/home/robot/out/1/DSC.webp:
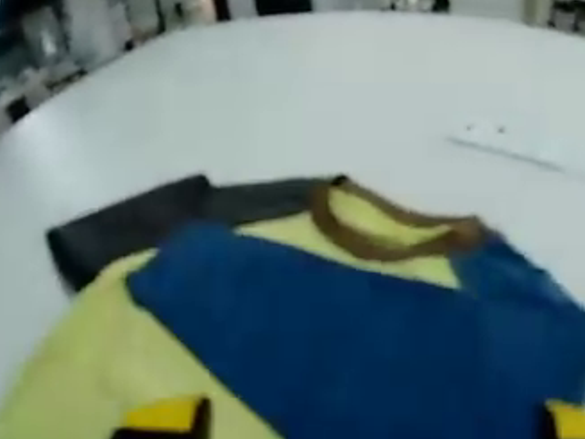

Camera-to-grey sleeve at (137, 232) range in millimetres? 317 mm from the camera.
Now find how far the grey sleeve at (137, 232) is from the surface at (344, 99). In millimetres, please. 309 mm or so.
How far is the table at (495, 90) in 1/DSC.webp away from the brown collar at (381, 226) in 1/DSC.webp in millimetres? Straight line: 307 mm.
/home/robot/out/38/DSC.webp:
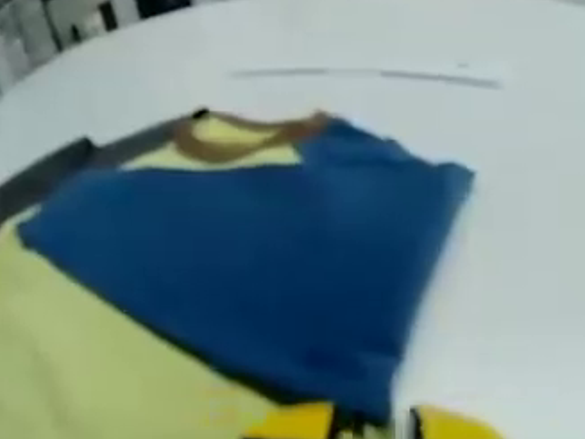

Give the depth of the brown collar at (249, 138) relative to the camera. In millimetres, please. It's 274 mm away.
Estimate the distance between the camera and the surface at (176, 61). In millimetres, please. 540 mm from the camera.
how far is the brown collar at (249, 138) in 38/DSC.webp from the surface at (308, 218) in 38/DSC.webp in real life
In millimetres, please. Roughly 109 mm in a straight line.
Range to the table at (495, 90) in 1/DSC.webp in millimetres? It's 420 mm away.
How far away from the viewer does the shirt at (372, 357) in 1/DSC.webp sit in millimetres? Around 189 mm.
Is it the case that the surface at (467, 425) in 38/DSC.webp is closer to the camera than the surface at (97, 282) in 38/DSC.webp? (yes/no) Yes
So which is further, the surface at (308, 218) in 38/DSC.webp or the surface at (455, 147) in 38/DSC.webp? Farther: the surface at (455, 147) in 38/DSC.webp
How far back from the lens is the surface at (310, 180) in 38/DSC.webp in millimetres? 216 mm, roughly.
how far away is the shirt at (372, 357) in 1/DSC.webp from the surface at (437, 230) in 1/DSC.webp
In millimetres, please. That's roughly 106 mm.
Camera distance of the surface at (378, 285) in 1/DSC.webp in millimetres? 224 mm or so.
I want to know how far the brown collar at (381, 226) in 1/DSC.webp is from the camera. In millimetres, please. About 264 mm from the camera.
